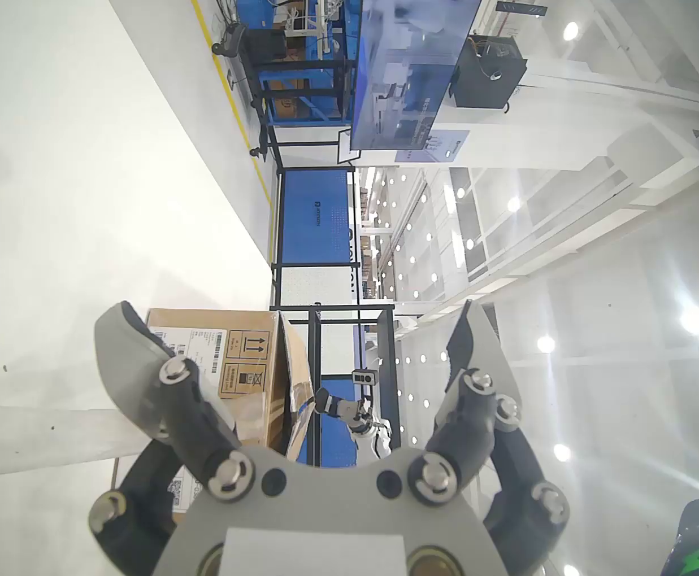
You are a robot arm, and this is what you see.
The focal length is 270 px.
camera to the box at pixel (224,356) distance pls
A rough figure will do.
28 centimeters.
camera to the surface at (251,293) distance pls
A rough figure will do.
73 centimeters.
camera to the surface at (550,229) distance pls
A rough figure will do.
437 centimeters.
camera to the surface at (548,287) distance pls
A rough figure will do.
469 centimeters.
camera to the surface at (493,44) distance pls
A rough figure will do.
300 centimeters.
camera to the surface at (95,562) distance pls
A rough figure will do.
20 centimeters.
